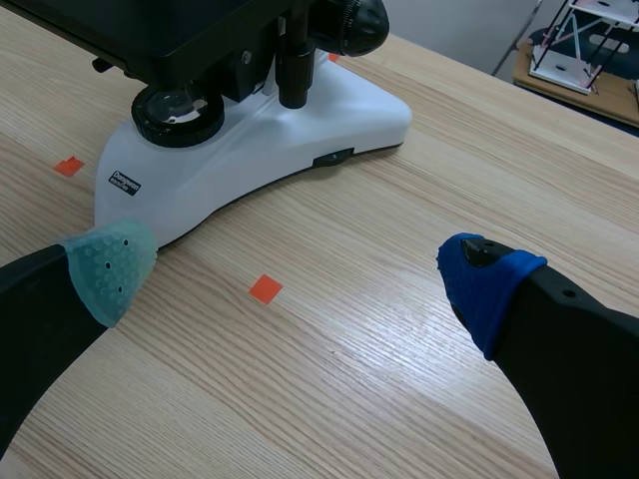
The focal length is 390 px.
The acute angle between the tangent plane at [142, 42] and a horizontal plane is 6°.
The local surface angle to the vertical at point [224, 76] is 7°.
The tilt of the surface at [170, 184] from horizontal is 29°.
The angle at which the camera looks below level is 58°.
